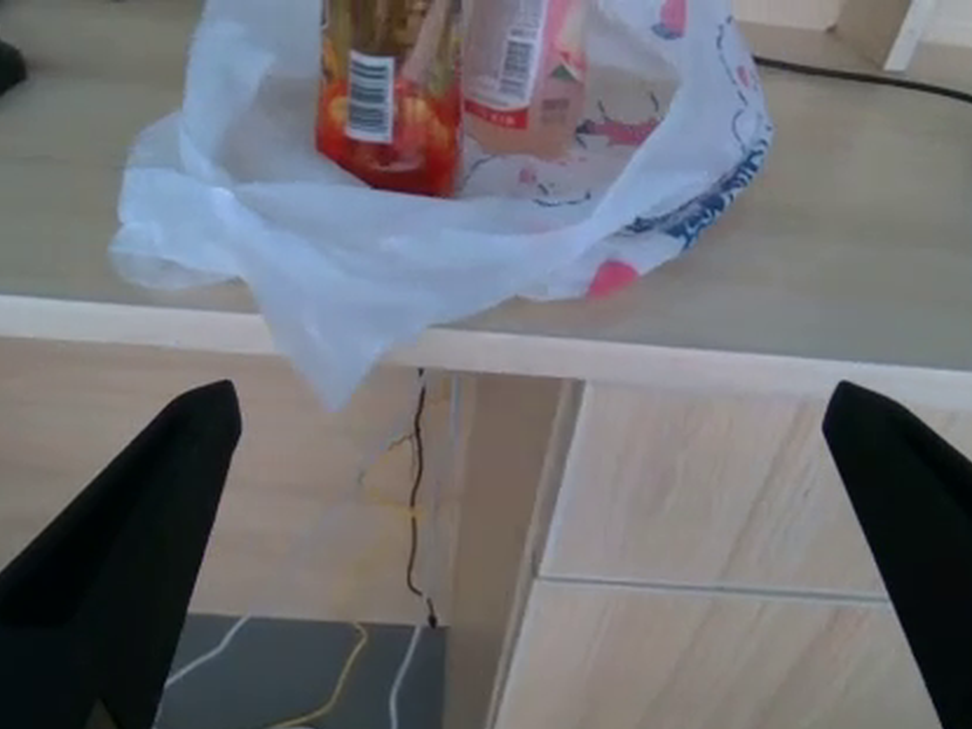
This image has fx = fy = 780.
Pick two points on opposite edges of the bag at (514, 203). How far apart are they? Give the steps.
Physical size: about 24.7 cm
Edge pixels: (120, 203), (731, 203)
Size in the image = 731 - 120 = 611 px
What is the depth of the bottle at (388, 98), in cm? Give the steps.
Physical size: about 5.9 cm
Edge pixels: (319, 98), (460, 98)
Size in the image = 460 - 319 = 141 px
Depth = focal length * physical size / size in the image = 780 * 5.9 / 141 = 32.6 cm
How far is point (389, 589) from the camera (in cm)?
114.6
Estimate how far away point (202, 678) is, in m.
1.124
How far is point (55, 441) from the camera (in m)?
0.940
